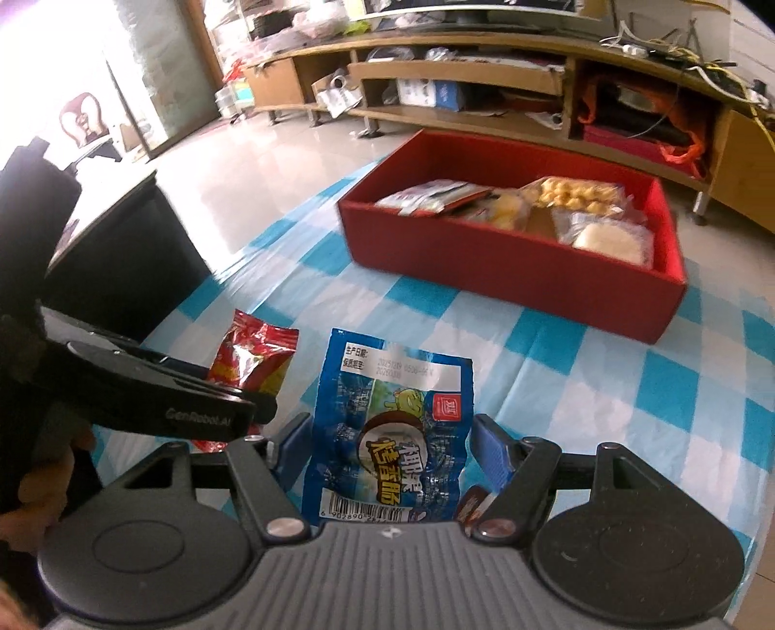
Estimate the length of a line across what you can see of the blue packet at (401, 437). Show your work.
Actual span ≈ 5.9 cm
Edge pixels: (313, 425), (465, 447)
Apparent span = √((465 − 313)² + (447 − 425)²) = 154 px
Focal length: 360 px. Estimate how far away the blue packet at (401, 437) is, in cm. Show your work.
Depth = focal length × actual span ÷ apparent span = 360 × 5.9 ÷ 154 = 13.8 cm
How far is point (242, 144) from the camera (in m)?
1.522
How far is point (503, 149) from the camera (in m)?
0.351
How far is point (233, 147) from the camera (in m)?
1.532
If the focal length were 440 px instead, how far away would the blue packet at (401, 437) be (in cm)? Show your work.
Depth = focal length × actual span ÷ apparent span = 440 × 5.9 ÷ 154 = 16.9 cm
